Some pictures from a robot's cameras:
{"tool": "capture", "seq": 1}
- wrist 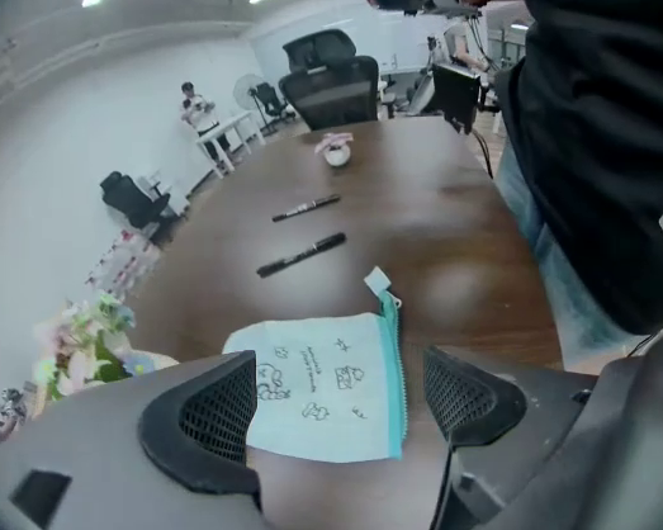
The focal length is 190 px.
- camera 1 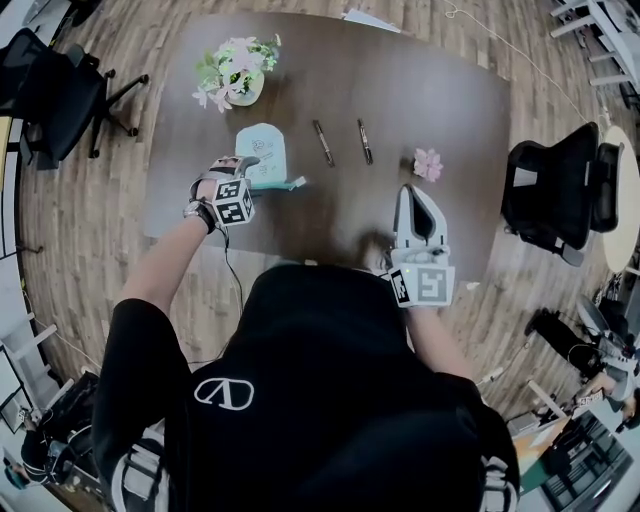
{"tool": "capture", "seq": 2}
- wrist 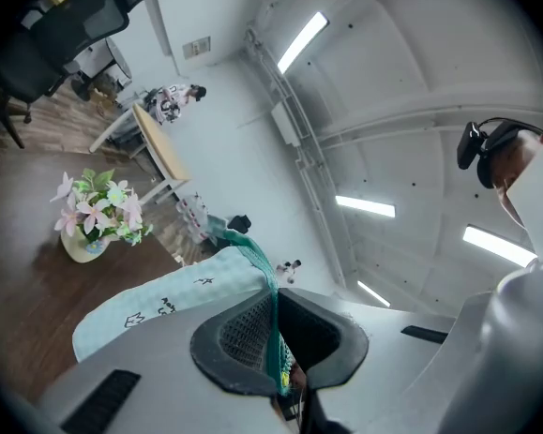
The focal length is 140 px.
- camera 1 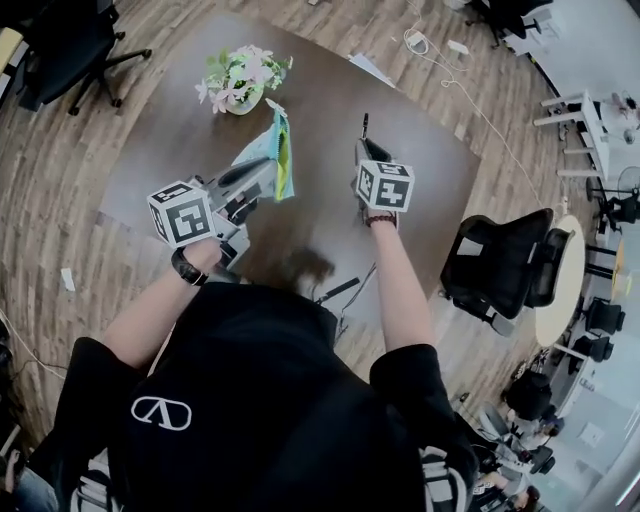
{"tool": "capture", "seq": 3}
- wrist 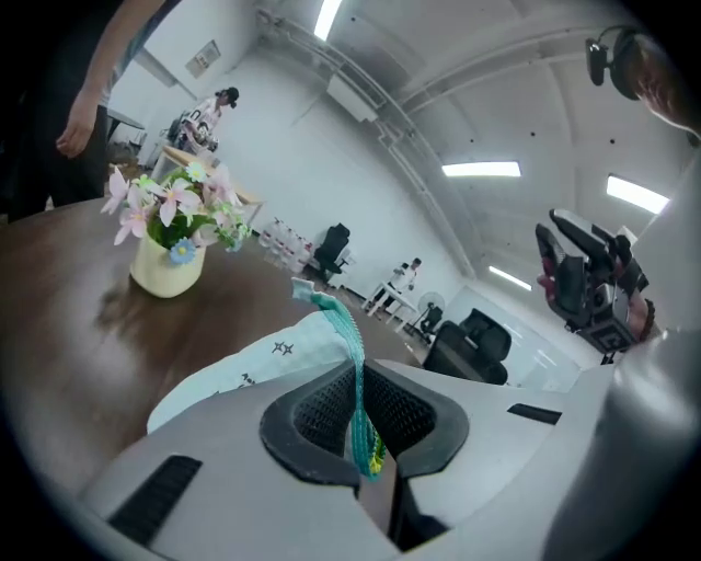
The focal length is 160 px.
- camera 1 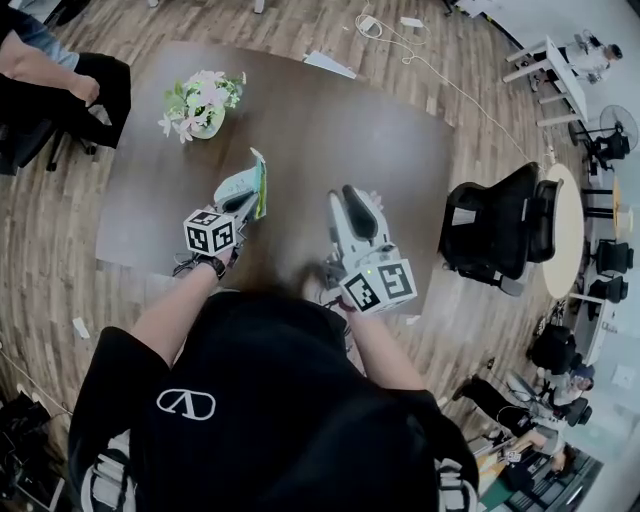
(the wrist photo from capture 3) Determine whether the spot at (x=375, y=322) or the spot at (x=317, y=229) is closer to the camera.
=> The spot at (x=375, y=322).
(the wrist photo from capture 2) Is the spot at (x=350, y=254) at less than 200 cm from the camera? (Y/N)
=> N.
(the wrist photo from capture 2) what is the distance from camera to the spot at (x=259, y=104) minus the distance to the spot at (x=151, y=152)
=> 44.9 cm.
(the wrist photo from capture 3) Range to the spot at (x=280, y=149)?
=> 226.7 cm.
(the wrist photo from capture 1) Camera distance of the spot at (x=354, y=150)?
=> 47.5 cm.
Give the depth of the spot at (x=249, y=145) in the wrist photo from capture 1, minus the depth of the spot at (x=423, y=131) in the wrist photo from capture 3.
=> 91.8 cm.
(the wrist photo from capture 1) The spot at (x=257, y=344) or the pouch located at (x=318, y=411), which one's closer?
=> The pouch located at (x=318, y=411).
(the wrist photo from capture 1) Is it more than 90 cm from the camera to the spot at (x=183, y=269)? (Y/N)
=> N.
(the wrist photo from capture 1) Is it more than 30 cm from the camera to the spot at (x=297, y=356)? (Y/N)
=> N.
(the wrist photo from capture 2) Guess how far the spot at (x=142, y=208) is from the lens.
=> 149.6 cm.
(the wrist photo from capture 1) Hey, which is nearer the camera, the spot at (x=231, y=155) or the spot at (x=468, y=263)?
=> The spot at (x=468, y=263).
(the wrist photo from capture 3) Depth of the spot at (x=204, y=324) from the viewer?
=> 19.2 cm.
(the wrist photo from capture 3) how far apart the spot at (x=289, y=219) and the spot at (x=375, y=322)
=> 277.2 cm.
